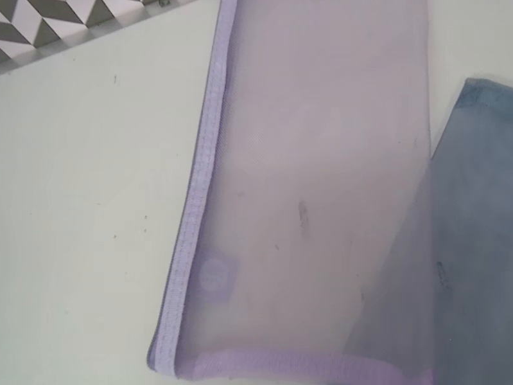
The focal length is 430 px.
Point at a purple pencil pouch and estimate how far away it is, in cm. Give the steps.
Location: (304, 166)
Edge pixels: (198, 132), (430, 156)
Apparent size = sqrt((430 - 198)**2 + (156 - 132)**2) = 233 px
Actual size ~ 11.9 cm
Depth = focal length * actual size / apparent size = 430 * 11.9 / 233 = 22.0 cm
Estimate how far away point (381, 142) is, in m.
0.20
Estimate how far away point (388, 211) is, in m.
0.18
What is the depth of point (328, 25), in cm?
23.8
